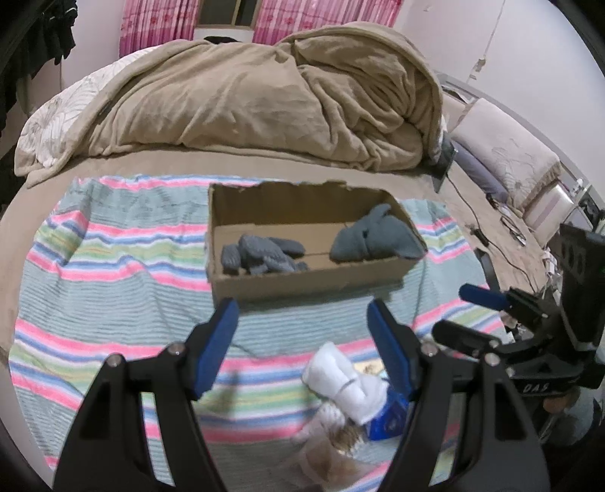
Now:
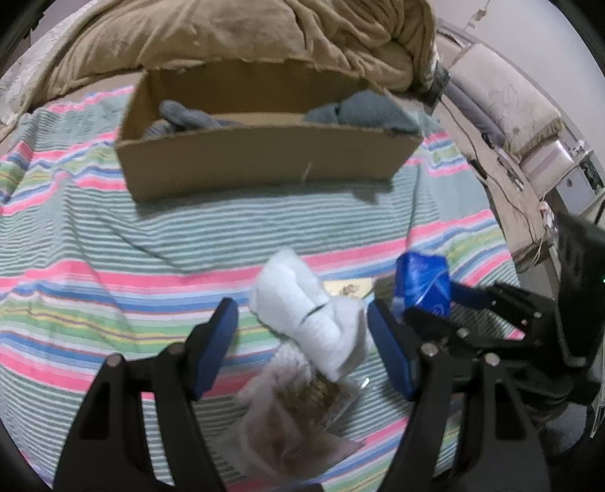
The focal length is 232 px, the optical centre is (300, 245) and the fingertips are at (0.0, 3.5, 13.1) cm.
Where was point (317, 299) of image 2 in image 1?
[350, 375]
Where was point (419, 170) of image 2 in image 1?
[424, 265]
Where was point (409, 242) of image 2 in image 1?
[414, 327]
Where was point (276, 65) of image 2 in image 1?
[317, 187]
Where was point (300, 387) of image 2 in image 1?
[338, 430]
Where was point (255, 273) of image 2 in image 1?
[308, 358]
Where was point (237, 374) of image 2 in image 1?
[295, 423]
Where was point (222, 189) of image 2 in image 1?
[283, 299]
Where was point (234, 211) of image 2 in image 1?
[293, 316]
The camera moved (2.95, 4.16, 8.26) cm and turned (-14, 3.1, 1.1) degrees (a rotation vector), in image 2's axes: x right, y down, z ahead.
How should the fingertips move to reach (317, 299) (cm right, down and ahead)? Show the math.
In image 1: (350, 375)
Lens distortion: too large to triangulate
Depth by eye ~ 13.9 cm
Right of the camera = (x - centre x) * depth / focal length = (317 - 300) * 13.9 / 232 = 1.0 cm
Down from the camera = (y - centre y) * depth / focal length = (299 - 245) * 13.9 / 232 = 3.2 cm
Offset = (right, down, depth) - fingertips = (1.0, 3.2, 13.9) - (0.0, 3.5, 13.1) = (1.0, -0.3, 0.8) cm
Between the fingers? maybe
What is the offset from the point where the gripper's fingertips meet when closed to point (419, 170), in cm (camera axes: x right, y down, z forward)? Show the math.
In image 1: (424, 265)
Lens distortion: too large to triangulate
Depth by eye ~ 25.5 cm
Right of the camera ~ 15.0 cm
Down from the camera ~ -9.5 cm
Offset = (right, down, depth) - fingertips = (15.0, -9.5, 25.5) - (0.0, 3.5, 13.1) = (15.0, -13.0, 12.4) cm
Between the fingers? no
